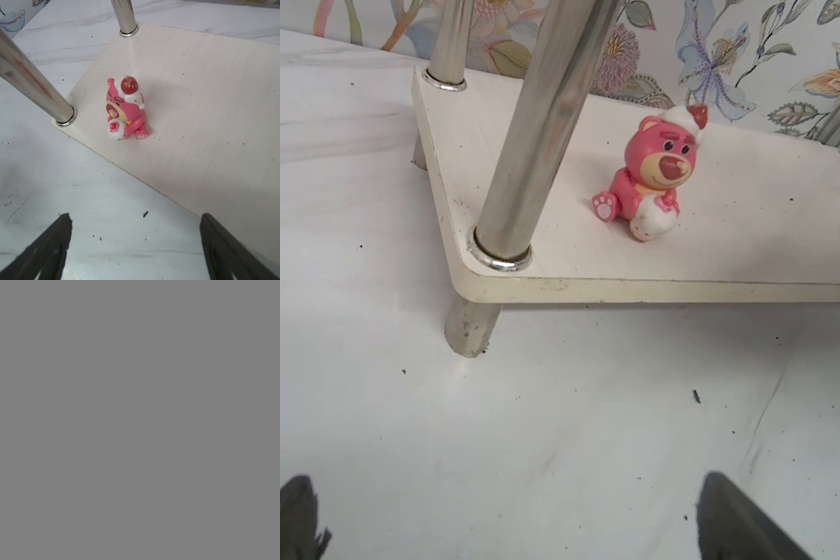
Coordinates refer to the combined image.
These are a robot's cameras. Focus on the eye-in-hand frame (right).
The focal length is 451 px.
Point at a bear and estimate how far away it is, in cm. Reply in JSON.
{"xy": [654, 171], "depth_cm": 22.7}
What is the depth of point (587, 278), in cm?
21.0
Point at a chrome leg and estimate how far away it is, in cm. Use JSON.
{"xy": [540, 84], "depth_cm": 15.5}
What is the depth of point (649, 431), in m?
0.240
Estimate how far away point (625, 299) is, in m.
0.227
